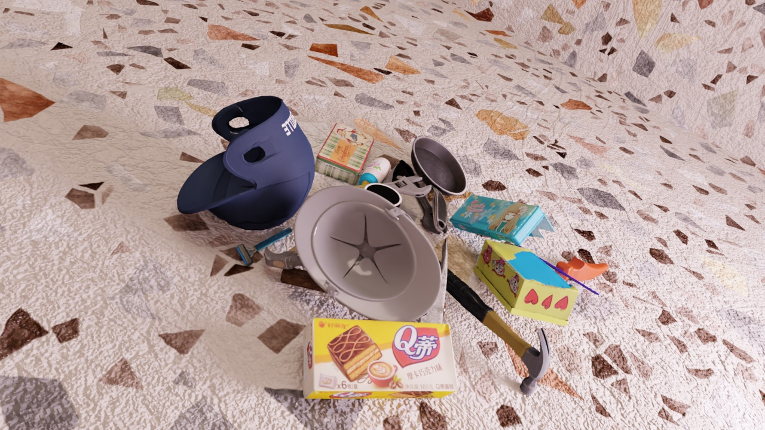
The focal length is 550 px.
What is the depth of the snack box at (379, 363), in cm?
84.8
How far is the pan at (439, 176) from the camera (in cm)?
134.2
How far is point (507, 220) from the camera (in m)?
1.173
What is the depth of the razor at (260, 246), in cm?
104.3
